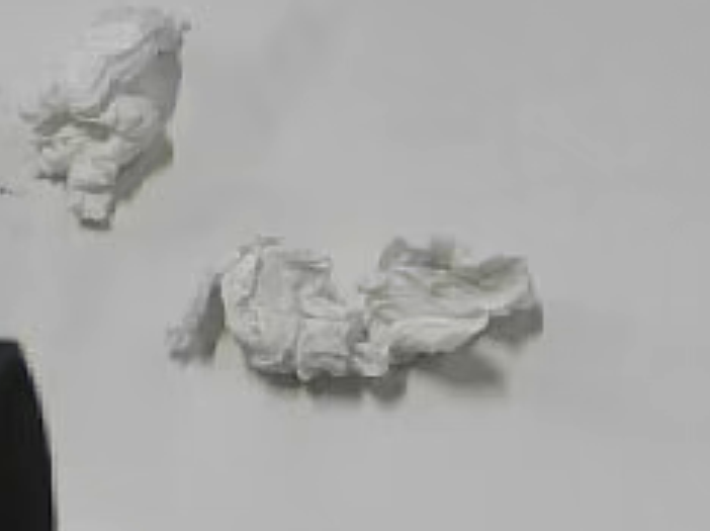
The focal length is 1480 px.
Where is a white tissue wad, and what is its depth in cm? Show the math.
Position in the image: (432, 298)
Endpoints: (190, 307), (532, 313)
Span in the image = sqrt((532 - 190)**2 + (313 - 307)**2) = 342 px
Physical span ~ 9.5 cm
Distance from the camera = focal length * physical span / span in the image = 1480 * 9.5 / 342 = 41.1 cm
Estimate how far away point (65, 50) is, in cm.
47.0
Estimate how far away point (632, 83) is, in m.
0.477
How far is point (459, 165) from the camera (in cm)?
44.9
